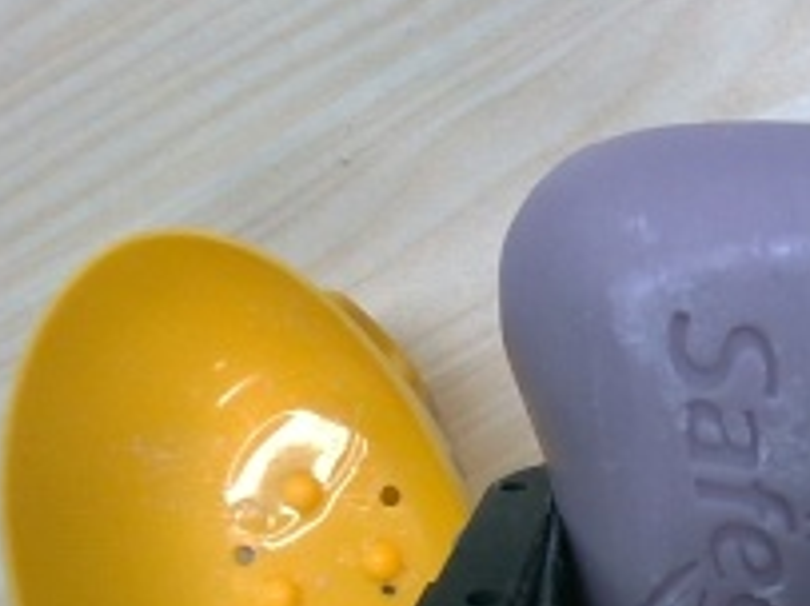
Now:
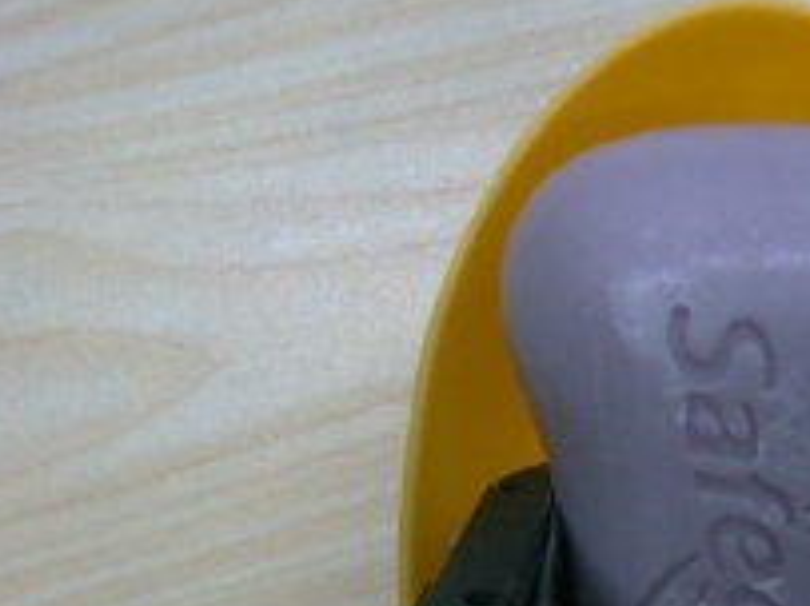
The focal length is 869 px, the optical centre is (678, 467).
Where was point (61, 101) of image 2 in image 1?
out of view
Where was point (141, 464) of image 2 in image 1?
out of view
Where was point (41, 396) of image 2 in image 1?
out of view
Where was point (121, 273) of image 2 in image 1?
out of view
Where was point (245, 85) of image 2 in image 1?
out of view
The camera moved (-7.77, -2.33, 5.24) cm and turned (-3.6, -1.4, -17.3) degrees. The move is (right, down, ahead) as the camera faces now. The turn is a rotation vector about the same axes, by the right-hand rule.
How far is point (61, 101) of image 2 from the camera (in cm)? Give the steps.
Same point in image 1: out of view, so can't triangulate
Estimated depth ≈ 14.7 cm
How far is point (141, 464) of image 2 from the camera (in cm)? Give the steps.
Same point in image 1: out of view, so can't triangulate
Estimated depth ≈ 15.1 cm
